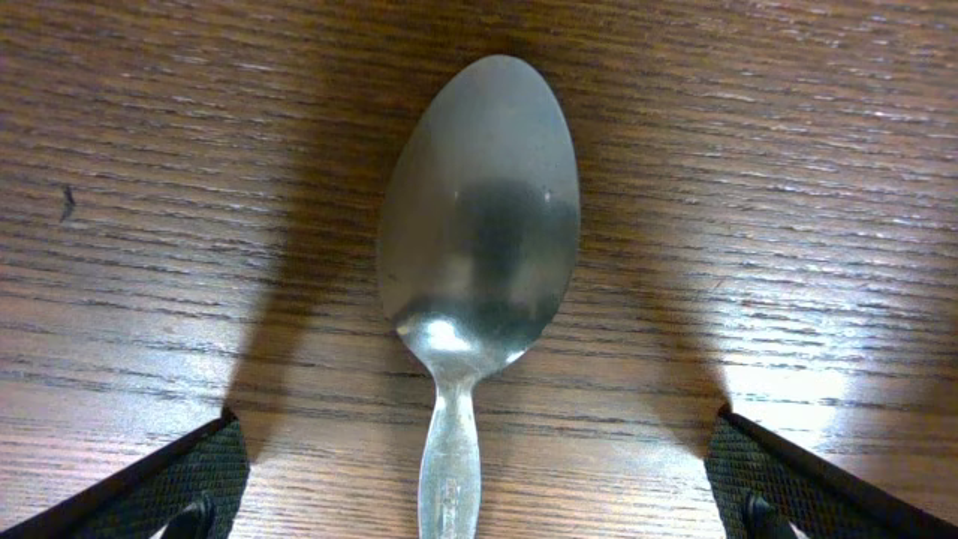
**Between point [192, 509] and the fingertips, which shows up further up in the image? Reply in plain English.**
In the image, the fingertips appear further up.

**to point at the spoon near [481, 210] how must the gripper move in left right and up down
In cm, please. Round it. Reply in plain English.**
Needs 0 cm to the right and 5 cm up to point at the spoon.

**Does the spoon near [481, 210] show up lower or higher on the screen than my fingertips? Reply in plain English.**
In the image, the spoon near [481, 210] appears higher than the fingertips.

